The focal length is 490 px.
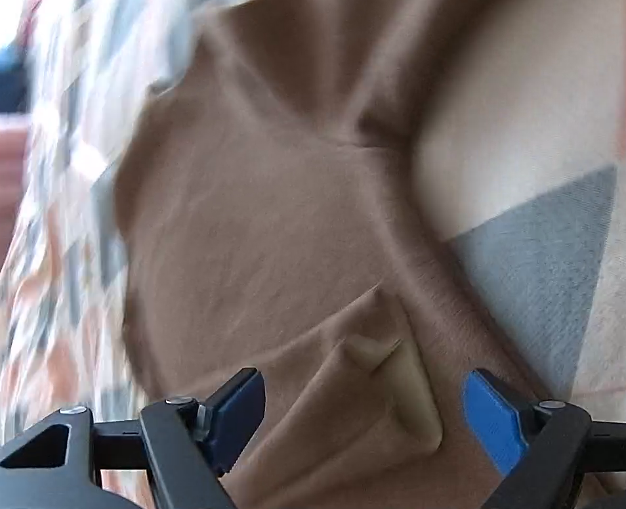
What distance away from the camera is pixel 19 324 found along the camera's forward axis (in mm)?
1012

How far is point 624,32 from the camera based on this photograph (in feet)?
0.35

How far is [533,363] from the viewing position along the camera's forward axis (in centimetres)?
14.4

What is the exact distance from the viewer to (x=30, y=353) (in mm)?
928

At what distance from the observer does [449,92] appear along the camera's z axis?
0.526 ft

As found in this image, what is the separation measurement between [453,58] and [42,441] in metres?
0.16

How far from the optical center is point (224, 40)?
256 mm

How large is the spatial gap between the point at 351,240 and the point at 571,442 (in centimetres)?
14.0

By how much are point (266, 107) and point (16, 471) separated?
22.2 centimetres

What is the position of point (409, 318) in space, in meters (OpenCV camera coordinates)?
(0.036, 0.024, 0.181)

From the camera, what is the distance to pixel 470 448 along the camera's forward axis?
0.15m

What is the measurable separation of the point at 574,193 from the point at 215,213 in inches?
8.96

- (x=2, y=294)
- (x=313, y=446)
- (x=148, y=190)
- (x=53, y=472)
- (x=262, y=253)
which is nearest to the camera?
(x=53, y=472)

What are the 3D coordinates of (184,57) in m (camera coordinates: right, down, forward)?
(-0.099, -0.148, 0.342)

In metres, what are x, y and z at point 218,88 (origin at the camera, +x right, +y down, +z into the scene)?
(-0.062, -0.106, 0.301)

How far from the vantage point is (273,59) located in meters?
0.24

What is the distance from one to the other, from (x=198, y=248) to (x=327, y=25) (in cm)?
18.1

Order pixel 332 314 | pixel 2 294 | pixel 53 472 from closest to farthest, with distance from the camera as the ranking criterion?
pixel 53 472 → pixel 332 314 → pixel 2 294

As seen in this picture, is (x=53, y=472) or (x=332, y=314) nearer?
(x=53, y=472)

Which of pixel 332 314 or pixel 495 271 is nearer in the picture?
pixel 495 271

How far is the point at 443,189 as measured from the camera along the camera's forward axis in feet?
0.55

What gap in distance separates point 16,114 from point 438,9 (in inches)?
83.71

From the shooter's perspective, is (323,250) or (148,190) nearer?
(323,250)
